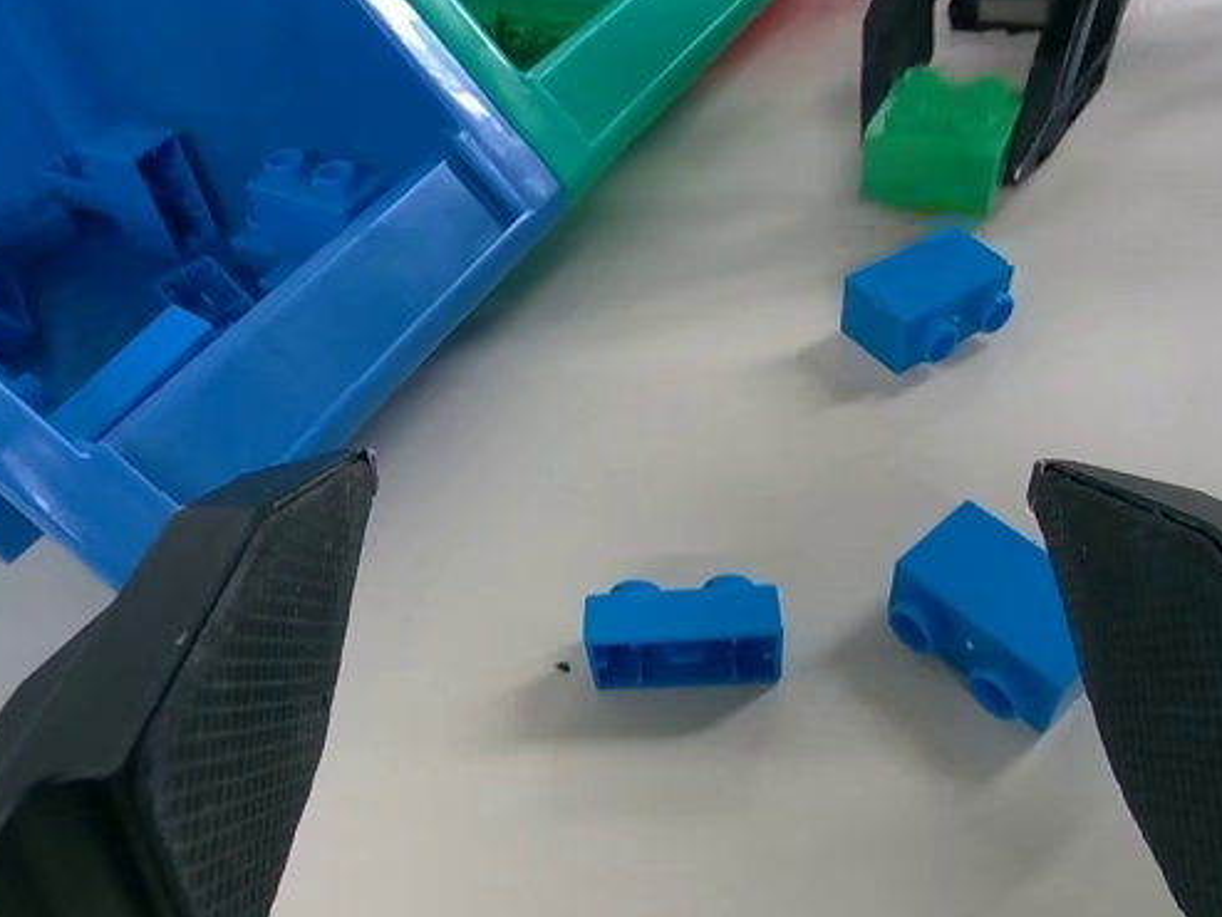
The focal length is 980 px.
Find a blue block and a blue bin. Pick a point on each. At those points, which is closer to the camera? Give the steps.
Blue block: at (650, 635), depth: about 15.9 cm
Blue bin: at (182, 194), depth: about 25.8 cm
Depths: 15.9 < 25.8
Closer: blue block
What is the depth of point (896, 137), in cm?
24.5
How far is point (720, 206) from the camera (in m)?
0.264
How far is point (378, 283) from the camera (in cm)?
18.9
